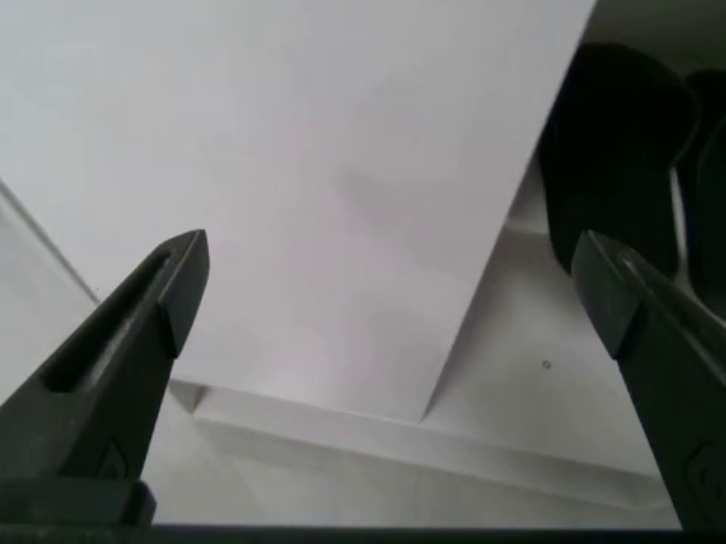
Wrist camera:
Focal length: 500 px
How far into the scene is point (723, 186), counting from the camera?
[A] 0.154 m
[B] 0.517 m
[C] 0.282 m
[C]
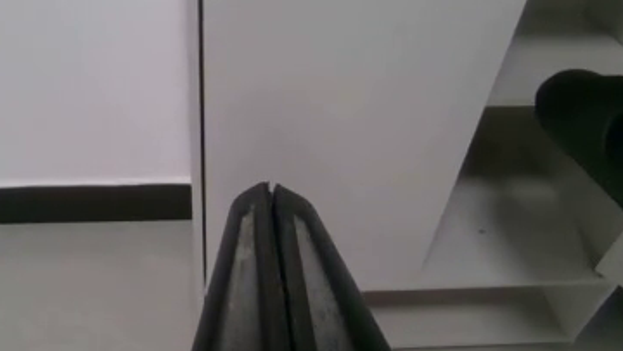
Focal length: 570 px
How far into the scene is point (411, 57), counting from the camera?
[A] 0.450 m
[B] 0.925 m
[A]
